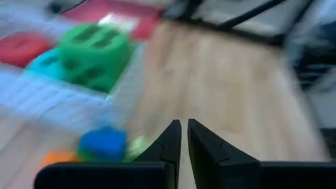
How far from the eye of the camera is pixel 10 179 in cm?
24.4

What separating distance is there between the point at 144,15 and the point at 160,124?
17.44 inches

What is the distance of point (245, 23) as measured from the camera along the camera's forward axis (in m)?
0.656

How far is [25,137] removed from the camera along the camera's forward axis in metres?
0.283

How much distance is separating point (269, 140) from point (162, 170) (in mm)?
390

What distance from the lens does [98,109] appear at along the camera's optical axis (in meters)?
0.238

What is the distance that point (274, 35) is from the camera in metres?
0.627

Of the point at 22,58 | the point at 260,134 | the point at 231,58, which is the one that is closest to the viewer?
the point at 22,58

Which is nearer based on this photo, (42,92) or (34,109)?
(42,92)

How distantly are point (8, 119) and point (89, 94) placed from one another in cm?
20.2

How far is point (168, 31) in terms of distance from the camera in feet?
1.867

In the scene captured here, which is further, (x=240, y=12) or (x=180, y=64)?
(x=240, y=12)

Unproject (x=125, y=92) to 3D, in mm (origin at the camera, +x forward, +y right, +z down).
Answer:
(249, -65, -5)

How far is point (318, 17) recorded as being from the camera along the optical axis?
0.536 meters

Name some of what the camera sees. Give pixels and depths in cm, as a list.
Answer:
- bricks [103, 142]: 22.9 cm

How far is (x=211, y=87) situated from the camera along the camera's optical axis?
42.7 cm

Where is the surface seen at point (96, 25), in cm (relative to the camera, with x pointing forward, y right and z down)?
(23.1, -10.0, -9.7)

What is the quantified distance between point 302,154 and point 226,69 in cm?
26.3
